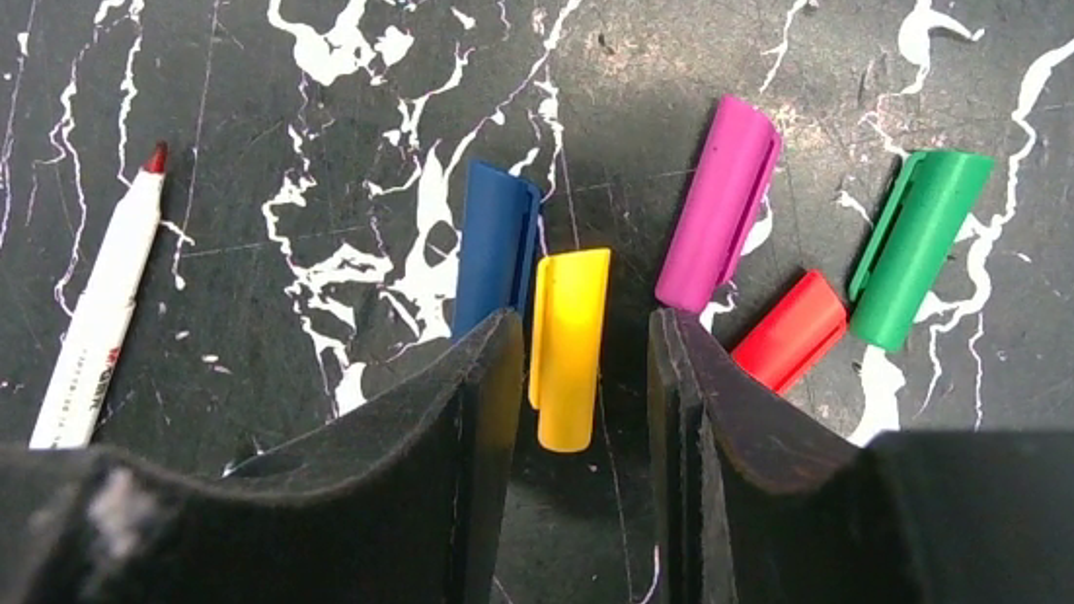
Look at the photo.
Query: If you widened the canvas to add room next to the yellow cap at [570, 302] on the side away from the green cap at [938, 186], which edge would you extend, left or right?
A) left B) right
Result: A)
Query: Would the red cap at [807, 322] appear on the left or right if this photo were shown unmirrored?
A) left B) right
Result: B)
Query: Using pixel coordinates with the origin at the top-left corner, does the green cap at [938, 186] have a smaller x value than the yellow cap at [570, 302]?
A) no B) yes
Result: A)
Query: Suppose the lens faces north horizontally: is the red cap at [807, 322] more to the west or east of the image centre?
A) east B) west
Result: A)
